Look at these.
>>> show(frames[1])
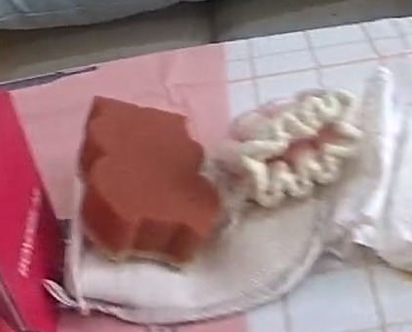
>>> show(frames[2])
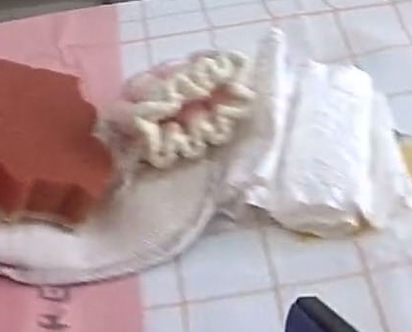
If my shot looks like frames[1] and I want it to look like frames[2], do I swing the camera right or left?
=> right
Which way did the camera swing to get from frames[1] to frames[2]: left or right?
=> right
